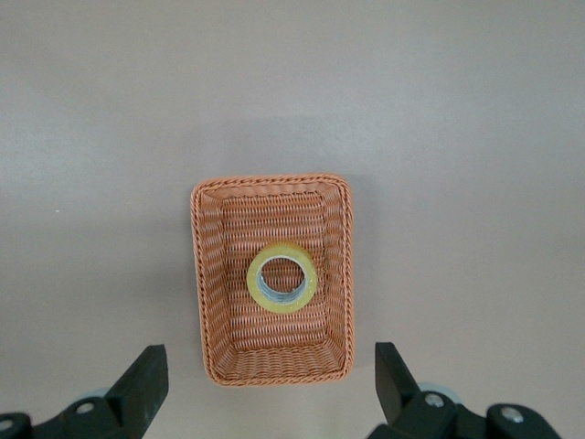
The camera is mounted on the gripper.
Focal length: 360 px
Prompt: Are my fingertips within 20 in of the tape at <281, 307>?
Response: yep

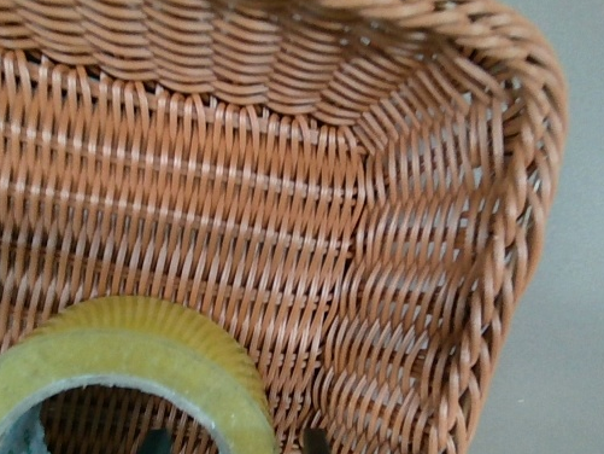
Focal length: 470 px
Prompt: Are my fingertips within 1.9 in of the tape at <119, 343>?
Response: nope

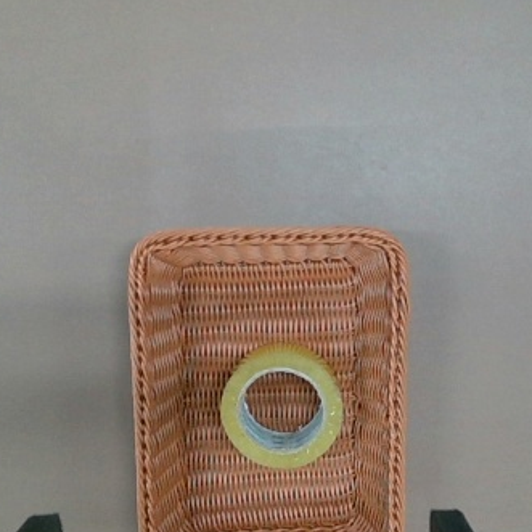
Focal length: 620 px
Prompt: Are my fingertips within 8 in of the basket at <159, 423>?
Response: nope

